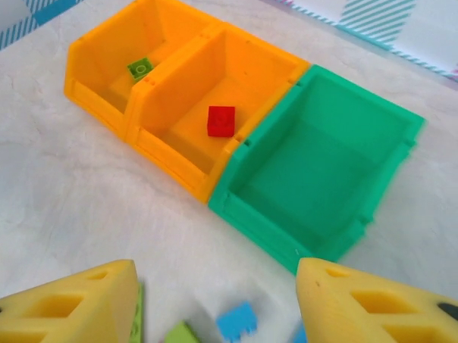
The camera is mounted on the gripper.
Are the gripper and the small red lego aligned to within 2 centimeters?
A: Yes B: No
B: No
